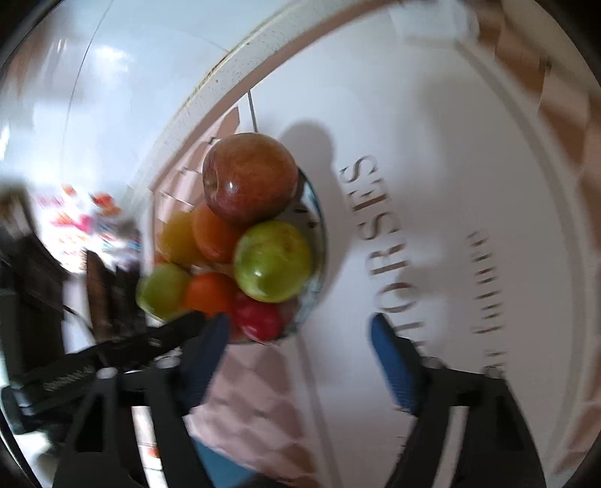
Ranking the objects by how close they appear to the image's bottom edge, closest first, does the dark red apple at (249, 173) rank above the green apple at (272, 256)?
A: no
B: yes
A
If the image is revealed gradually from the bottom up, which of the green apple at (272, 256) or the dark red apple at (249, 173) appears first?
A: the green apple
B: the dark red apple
A
